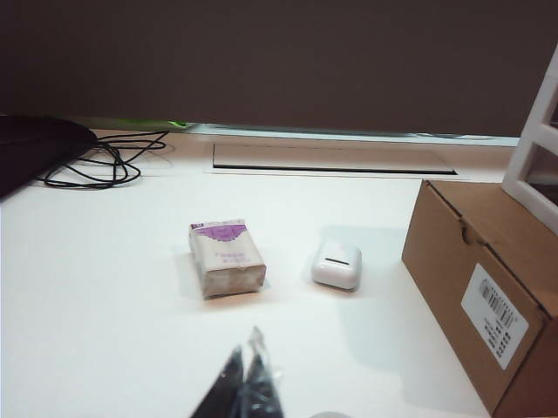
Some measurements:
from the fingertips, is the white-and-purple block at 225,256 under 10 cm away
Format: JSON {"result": false}
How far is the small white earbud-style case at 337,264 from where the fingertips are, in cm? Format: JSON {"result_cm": 25.2}
